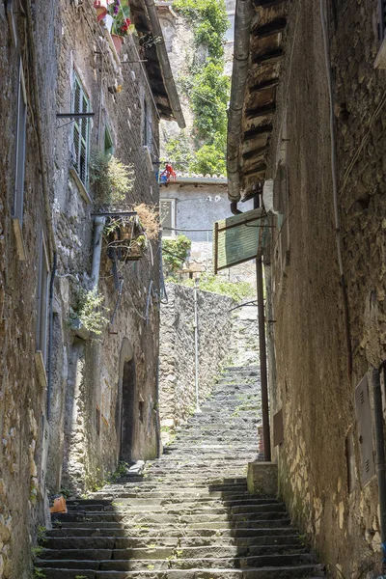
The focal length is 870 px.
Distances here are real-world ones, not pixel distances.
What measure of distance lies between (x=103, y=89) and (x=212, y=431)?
26.2ft

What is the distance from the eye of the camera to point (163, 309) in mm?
21844

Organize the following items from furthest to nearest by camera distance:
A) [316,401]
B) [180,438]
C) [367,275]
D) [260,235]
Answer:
[180,438], [260,235], [316,401], [367,275]

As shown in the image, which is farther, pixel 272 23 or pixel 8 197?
pixel 272 23

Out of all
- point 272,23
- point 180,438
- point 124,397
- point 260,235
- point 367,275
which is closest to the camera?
point 367,275

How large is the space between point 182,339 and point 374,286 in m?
17.6

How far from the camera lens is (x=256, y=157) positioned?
1195 centimetres

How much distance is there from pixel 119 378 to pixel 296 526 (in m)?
6.19

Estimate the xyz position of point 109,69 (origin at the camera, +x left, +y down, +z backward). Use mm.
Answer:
(1432, -3767, -14898)

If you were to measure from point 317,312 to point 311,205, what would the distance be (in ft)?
2.98

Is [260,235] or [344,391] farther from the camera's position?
[260,235]

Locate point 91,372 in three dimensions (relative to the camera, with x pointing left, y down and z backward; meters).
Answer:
(1.41, 1.14, -12.04)

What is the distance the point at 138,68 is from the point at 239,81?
8.77m

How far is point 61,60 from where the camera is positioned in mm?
11656

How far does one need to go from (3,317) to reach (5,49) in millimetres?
1722

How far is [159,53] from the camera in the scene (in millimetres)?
17969

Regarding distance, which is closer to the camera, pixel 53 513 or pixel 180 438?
pixel 53 513

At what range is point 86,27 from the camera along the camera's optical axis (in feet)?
44.2

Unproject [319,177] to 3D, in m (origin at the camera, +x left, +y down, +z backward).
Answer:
(-0.98, -0.87, -6.73)

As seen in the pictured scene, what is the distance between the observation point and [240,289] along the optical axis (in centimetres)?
2825

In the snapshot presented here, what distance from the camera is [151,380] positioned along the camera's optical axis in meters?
17.7

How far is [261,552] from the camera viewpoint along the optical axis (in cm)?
796

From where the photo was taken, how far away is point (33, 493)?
7453mm
